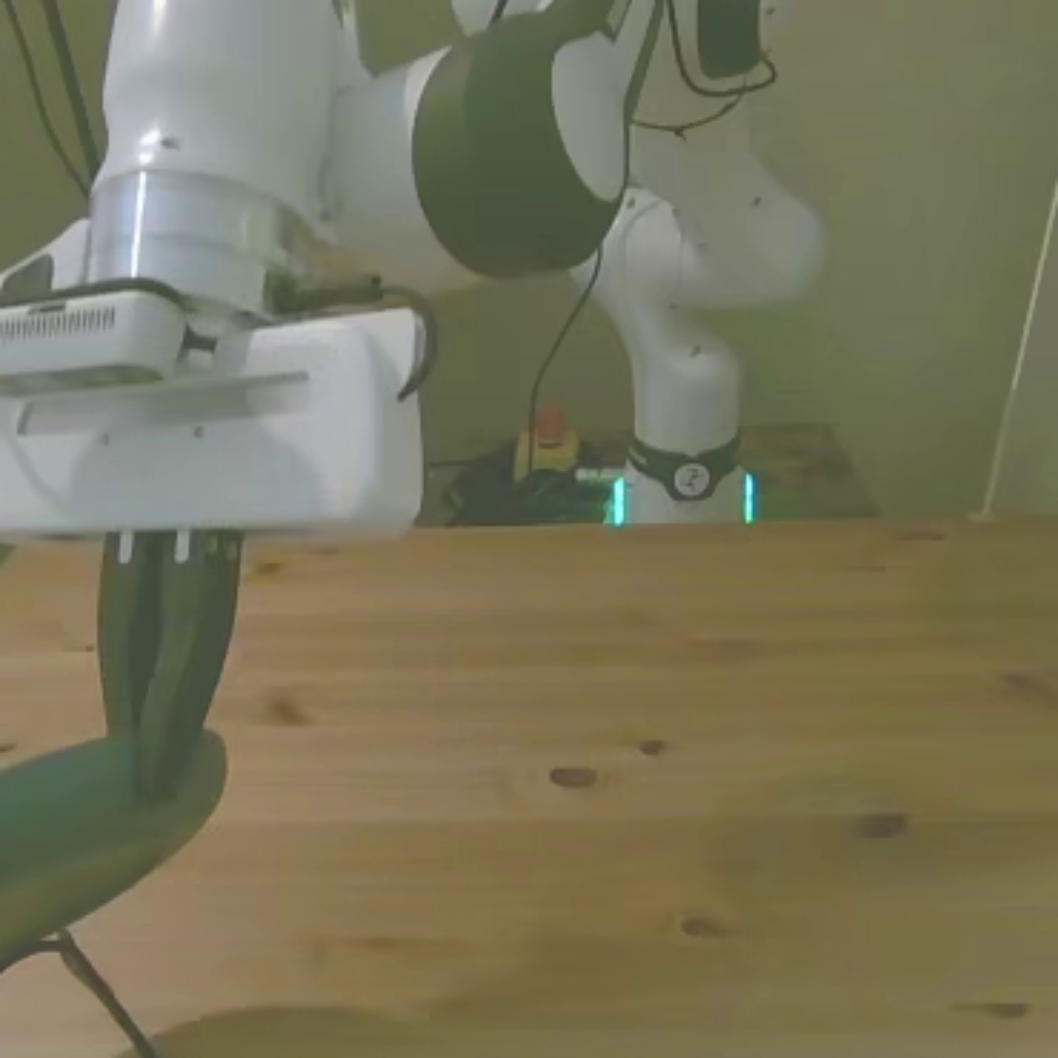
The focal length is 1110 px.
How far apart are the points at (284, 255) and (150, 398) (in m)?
0.073
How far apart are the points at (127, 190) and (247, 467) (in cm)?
10.9
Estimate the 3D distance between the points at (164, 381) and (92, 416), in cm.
3.3
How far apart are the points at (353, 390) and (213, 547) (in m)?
0.079
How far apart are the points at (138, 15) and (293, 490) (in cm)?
18.8
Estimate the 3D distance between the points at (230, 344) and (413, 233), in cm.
10.4
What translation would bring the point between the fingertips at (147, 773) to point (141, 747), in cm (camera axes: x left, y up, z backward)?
-0.2, 1.1, 1.1
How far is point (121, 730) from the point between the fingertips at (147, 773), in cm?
1.9
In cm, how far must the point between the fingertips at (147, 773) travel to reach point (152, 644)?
4.8
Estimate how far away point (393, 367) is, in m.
0.375
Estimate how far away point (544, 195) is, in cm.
42.5
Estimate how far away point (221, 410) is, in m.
0.393
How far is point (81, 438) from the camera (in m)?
0.418
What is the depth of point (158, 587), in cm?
40.1
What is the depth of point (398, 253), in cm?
46.8
